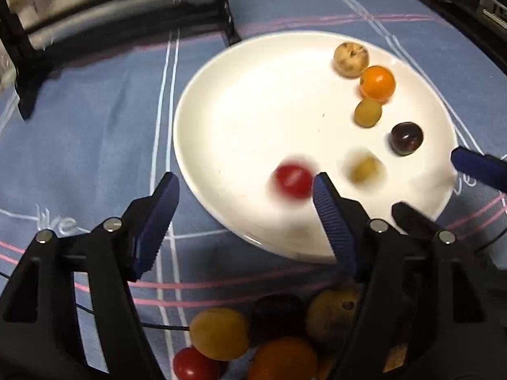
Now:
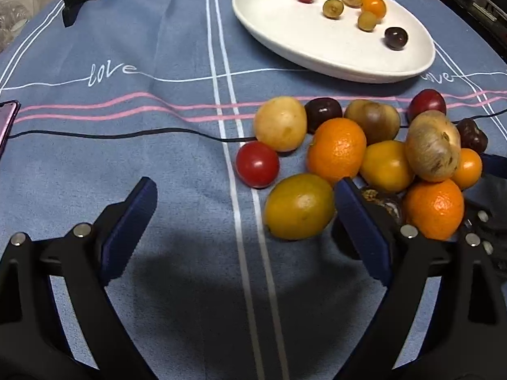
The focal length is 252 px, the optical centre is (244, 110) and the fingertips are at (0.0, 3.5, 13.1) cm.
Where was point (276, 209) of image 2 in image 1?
out of view
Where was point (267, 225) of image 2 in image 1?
out of view
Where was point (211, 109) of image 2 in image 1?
[151, 289]
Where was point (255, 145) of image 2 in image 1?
[192, 353]
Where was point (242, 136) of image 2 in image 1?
[185, 325]
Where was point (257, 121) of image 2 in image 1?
[194, 332]
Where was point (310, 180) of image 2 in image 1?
out of view
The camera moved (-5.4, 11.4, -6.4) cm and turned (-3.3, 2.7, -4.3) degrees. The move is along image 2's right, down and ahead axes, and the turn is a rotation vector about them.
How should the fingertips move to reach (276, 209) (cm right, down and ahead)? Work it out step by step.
Match in image 1: out of view, so can't triangulate
Depth ≈ 12.4 cm
Right of the camera ≈ 1.7 cm
Down from the camera ≈ 5.1 cm
Offset = (right, down, depth) - fingertips = (1.7, 5.1, 12.4) - (0.0, 3.5, 13.1) = (1.7, 1.6, -0.7) cm
Between the fingers? maybe
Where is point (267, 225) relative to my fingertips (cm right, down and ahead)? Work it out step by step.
Match in image 1: out of view, so can't triangulate
Depth ≈ 12.9 cm
Right of the camera ≈ 1.3 cm
Down from the camera ≈ 6.4 cm
Offset = (right, down, depth) - fingertips = (1.3, 6.4, 12.9) - (0.0, 3.5, 13.1) = (1.3, 2.9, -0.2) cm
Between the fingers? no
